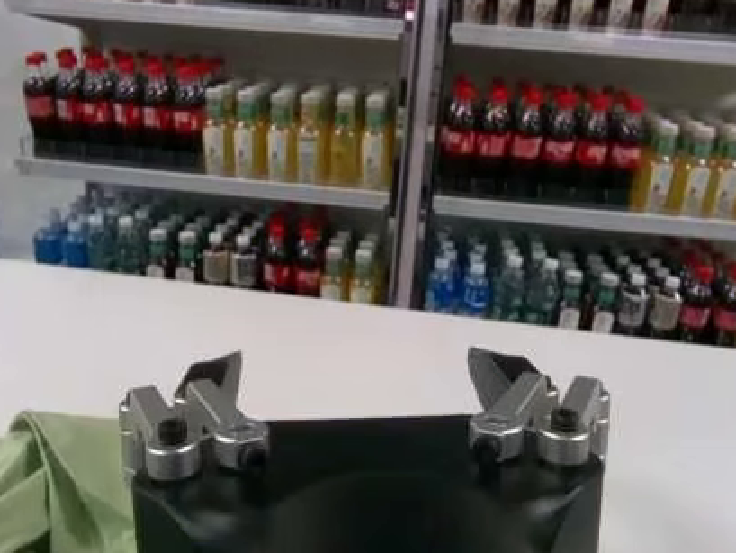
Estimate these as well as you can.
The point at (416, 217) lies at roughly 1.25m from the camera.
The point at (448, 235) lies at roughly 1.54m from the camera.
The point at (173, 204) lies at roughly 1.62m from the camera.
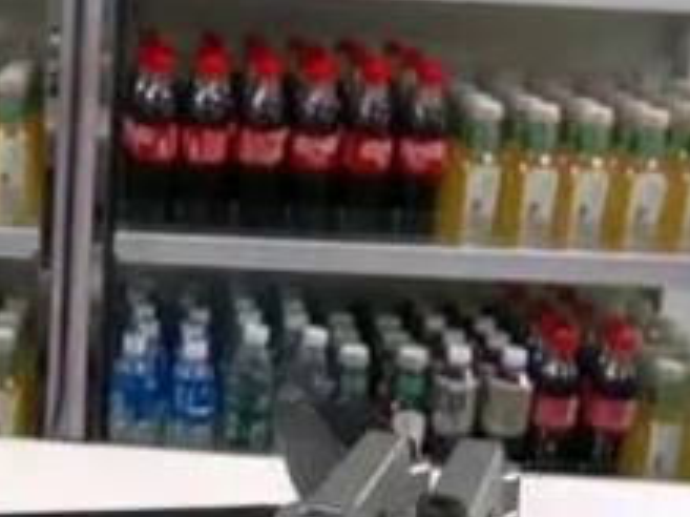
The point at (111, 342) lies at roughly 1.38m from the camera.
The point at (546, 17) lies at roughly 1.75m from the camera.
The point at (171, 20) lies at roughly 1.60m from the camera.
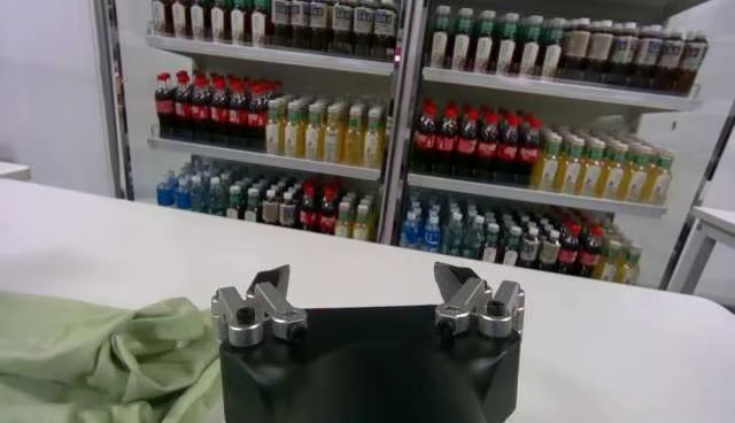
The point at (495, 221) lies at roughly 1.42m from the camera.
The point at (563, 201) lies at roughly 1.28m from the camera.
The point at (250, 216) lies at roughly 1.48m from the camera.
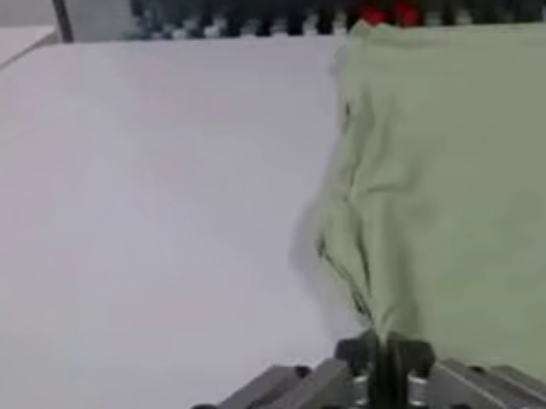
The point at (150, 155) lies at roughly 0.40m from the camera.
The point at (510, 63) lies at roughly 0.49m from the camera.
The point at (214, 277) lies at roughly 0.28m from the camera.
